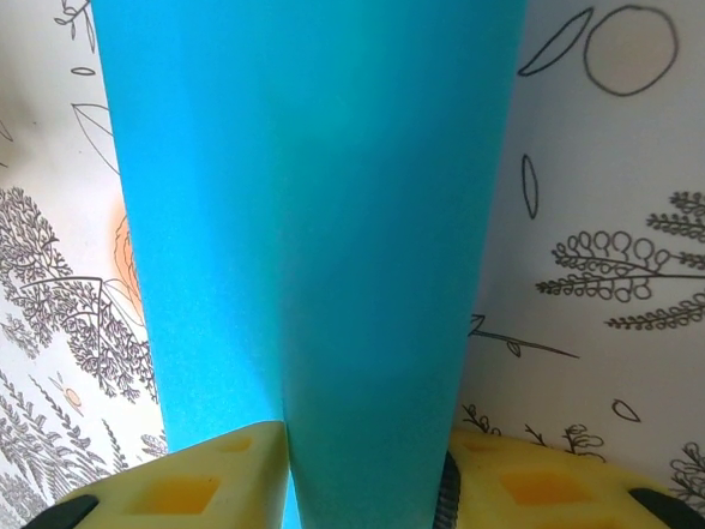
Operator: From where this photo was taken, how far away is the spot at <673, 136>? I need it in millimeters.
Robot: 52 millimeters
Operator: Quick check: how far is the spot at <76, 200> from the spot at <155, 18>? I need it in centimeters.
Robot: 6 centimeters
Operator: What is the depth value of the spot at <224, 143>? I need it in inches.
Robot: 3 inches
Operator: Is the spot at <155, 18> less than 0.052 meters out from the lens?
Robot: no
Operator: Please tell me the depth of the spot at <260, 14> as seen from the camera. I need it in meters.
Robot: 0.06 meters
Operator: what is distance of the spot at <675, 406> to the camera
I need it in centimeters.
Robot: 6 centimeters
